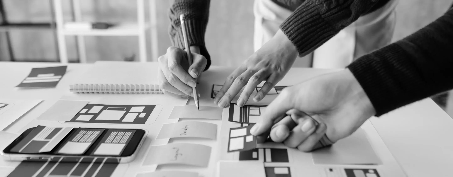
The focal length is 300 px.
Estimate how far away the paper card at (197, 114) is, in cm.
71.6
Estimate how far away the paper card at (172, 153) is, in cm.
53.5
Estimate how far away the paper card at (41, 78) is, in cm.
96.9
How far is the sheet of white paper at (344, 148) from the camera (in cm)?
54.0
